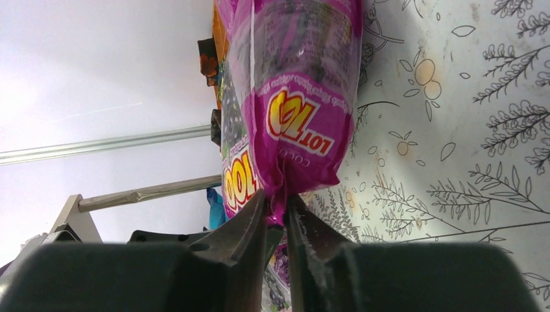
> How far does the spot at (343, 106) lie from the point of view of this shot? Roughly is fine. Use a full sentence.
The spot at (343, 106) appears at a camera distance of 0.13 m.
> Pick the nearer of the spot at (300, 213) and the spot at (251, 84). Use a full sentence.
Measured from the camera, the closer of the spot at (300, 213) and the spot at (251, 84) is the spot at (300, 213).
> What depth does the camera see the spot at (483, 173) at? Roughly is fine. Use a full sentence.
In camera coordinates, the spot at (483, 173) has a depth of 0.11 m.
> Camera distance of the spot at (346, 221)? Roughly is fine. Use a full sentence.
The image puts the spot at (346, 221) at a depth of 0.24 m.
> Tell me the distance from the viewpoint to the spot at (484, 99). Roughly is fine. Use a full sentence.
The distance from the camera to the spot at (484, 99) is 0.11 m.
> Estimate the camera's range to the spot at (508, 192). Roughly is fine. Use a full sentence.
The camera is separated from the spot at (508, 192) by 0.10 m.
